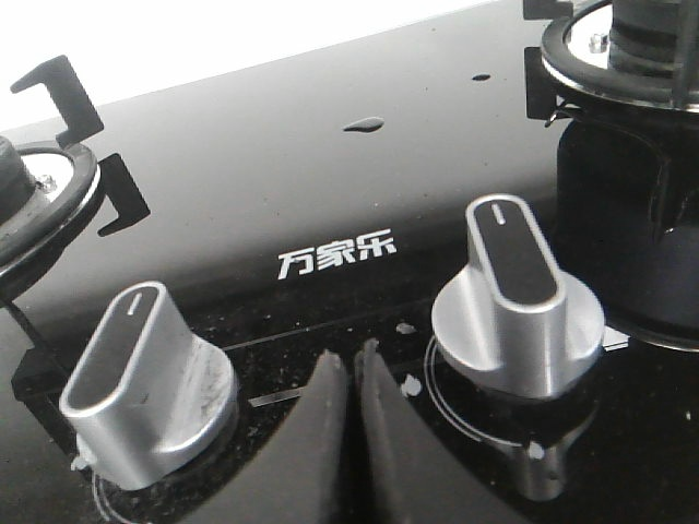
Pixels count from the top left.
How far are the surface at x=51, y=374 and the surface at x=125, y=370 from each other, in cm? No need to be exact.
9
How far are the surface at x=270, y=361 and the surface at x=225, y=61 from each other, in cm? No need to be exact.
40
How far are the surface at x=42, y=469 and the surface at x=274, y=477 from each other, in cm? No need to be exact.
13
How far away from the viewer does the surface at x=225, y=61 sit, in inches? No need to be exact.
20
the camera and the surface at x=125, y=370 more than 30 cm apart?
No.
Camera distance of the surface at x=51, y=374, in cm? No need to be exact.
19
